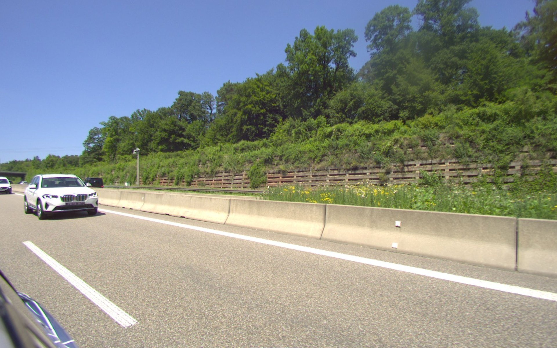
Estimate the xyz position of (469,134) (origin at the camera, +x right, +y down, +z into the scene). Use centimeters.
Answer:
(1669, -321, 2474)

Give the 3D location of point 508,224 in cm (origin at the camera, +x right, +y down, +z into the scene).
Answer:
(374, 80, 462)

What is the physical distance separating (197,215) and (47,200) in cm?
670

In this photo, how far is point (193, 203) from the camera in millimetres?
10482

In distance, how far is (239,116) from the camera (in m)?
66.5

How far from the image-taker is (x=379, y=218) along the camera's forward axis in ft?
19.8

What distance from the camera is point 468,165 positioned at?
24.3m

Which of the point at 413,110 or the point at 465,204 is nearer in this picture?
the point at 465,204

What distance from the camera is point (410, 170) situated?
27.4 metres

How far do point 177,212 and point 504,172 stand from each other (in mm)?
24644

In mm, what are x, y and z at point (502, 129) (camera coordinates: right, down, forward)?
(18474, -3409, 23448)

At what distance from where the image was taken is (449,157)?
83.4 feet

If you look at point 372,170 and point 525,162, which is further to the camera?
point 372,170

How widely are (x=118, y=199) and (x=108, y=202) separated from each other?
1.15m

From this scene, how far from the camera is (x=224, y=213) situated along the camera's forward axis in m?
9.29

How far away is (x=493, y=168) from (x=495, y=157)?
844 mm

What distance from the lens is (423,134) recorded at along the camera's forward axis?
2733cm

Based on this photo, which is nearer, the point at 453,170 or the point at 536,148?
the point at 536,148

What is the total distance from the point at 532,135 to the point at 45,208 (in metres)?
31.1

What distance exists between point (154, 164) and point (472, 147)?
57035 millimetres

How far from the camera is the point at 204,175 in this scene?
4933 cm

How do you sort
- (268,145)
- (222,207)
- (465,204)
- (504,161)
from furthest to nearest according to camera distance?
(268,145) > (504,161) > (222,207) > (465,204)

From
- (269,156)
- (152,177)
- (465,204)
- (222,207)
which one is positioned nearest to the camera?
(465,204)
